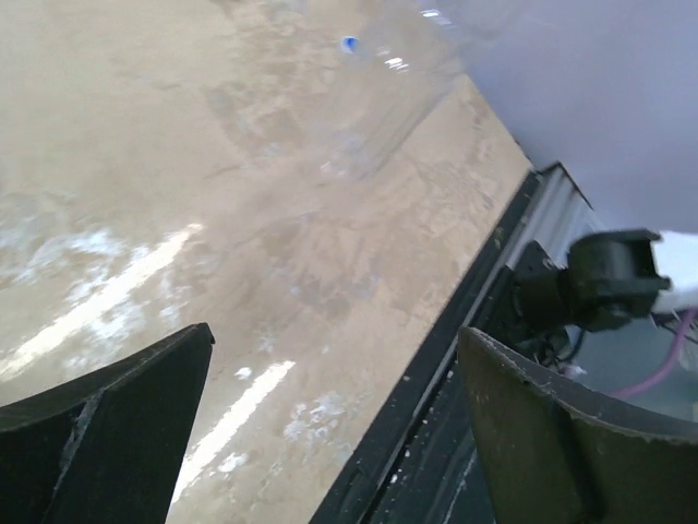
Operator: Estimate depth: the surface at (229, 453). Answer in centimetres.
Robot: 28.3 centimetres
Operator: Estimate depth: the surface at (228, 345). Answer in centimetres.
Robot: 30.5 centimetres
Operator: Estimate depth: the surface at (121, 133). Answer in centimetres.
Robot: 30.6 centimetres
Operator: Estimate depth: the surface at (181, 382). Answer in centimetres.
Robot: 12.2 centimetres
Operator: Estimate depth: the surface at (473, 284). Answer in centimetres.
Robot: 47.8 centimetres
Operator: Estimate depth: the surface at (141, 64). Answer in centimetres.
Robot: 33.1 centimetres
